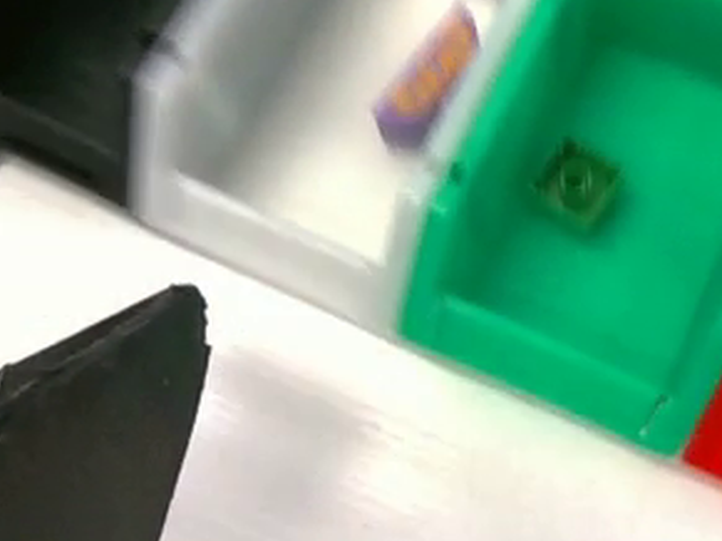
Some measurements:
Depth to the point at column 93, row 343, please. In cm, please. ~12.5 centimeters.
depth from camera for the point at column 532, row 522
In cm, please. ~39.7 centimeters.
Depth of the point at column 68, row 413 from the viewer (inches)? ~4.5 inches.
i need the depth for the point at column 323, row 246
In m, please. ~0.394 meters.
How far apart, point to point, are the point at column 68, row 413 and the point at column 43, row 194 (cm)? ~37.8 centimeters.
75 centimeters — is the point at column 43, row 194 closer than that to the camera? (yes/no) Yes.
